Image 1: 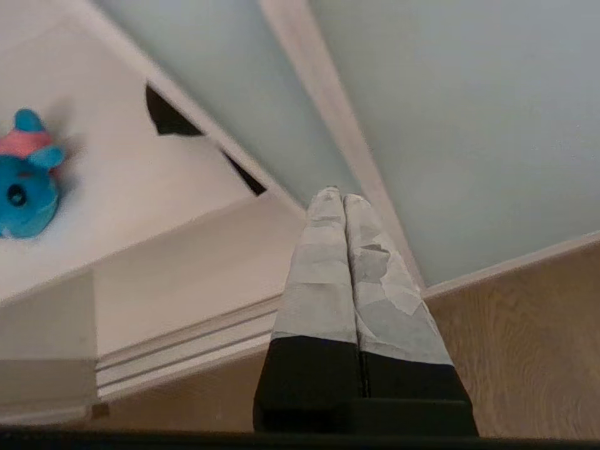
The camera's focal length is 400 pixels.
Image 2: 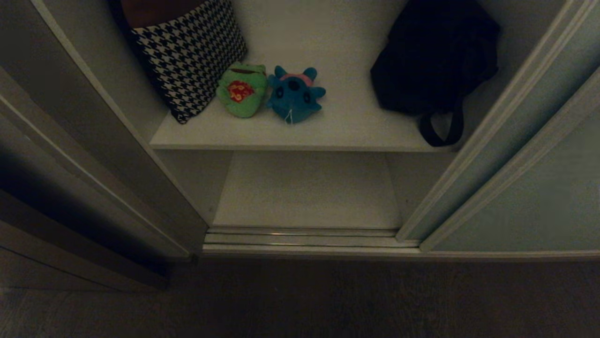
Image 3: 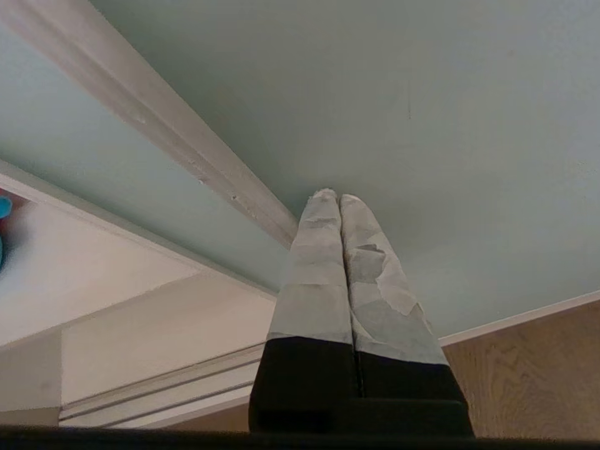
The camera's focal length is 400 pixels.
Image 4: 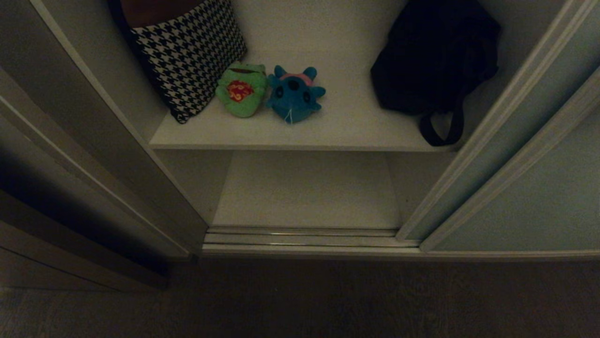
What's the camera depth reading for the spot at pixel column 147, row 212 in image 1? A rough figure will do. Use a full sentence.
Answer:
The scene depth at the spot at pixel column 147, row 212 in image 1 is 0.53 m.
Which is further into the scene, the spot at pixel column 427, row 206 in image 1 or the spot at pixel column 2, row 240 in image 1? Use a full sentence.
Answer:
Between the spot at pixel column 427, row 206 in image 1 and the spot at pixel column 2, row 240 in image 1, the greater distance from the camera belongs to the spot at pixel column 2, row 240 in image 1.
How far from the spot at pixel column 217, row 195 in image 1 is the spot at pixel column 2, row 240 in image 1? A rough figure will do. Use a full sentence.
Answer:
The real-world distance between the spot at pixel column 2, row 240 in image 1 and the spot at pixel column 217, row 195 in image 1 is approximately 0.36 m.
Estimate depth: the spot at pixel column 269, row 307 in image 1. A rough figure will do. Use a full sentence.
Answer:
Relative to the camera, the spot at pixel column 269, row 307 in image 1 sits at a depth of 0.94 m.
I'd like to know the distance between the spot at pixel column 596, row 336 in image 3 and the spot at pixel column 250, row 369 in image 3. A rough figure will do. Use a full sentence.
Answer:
The estimated distance from the spot at pixel column 250, row 369 in image 3 to the spot at pixel column 596, row 336 in image 3 is 0.69 m.
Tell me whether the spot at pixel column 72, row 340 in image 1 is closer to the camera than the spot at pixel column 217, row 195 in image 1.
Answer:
No
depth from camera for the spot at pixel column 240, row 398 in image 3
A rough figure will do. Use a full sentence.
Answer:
The z-distance from the camera to the spot at pixel column 240, row 398 in image 3 is 0.84 m.
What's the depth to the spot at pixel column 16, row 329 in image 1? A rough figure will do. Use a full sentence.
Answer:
Relative to the camera, the spot at pixel column 16, row 329 in image 1 sits at a depth of 0.86 m.
